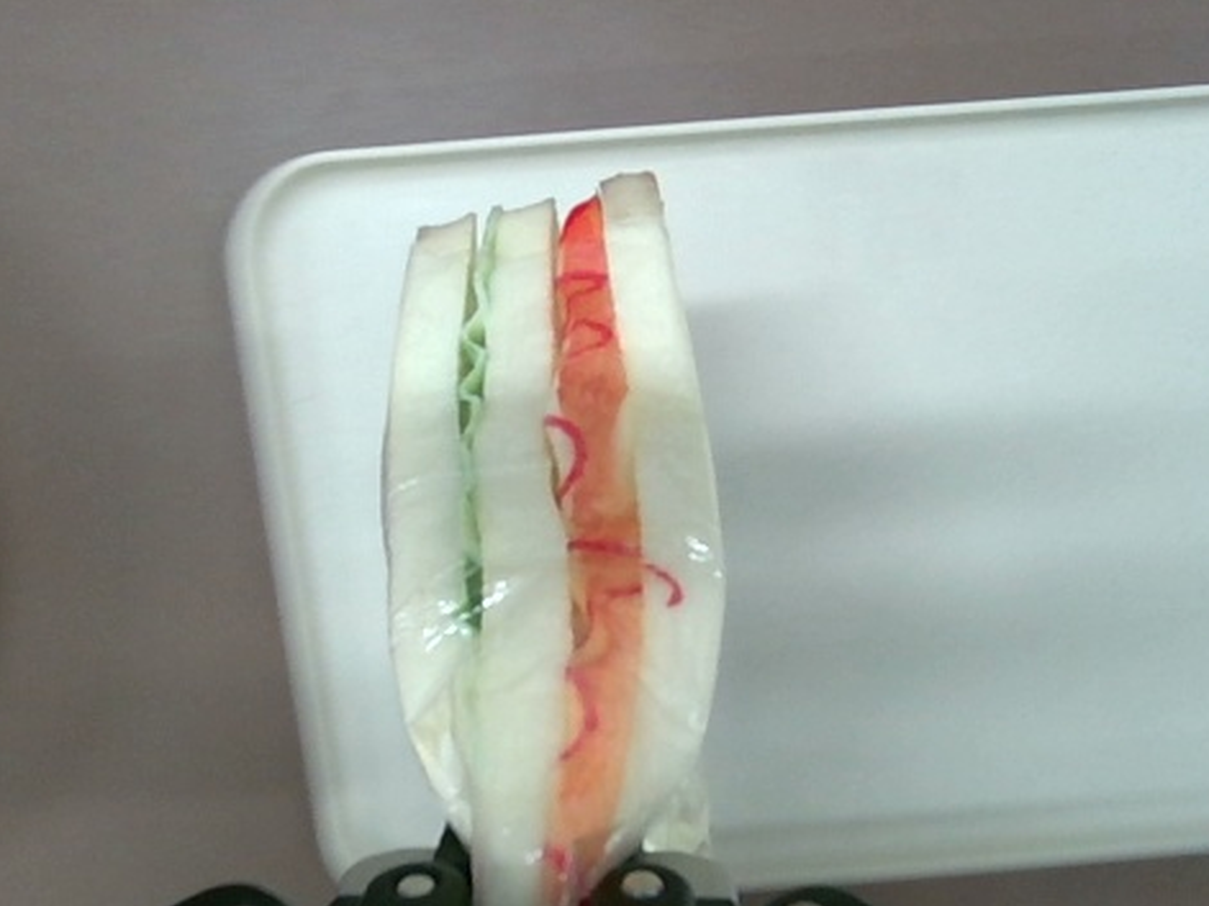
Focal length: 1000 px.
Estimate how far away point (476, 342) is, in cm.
16.8
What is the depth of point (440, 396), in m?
0.160
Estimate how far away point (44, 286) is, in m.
0.324
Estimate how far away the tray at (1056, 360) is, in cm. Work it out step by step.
Real size ≈ 27.2 cm
Edges: (819, 116), (877, 879)
Size in pixels = √((877 - 819)² + (879 - 116)²) = 765 px
Distance from the camera = focal length × real size / size in pixels = 1000 × 27.2 / 765 = 35.6 cm
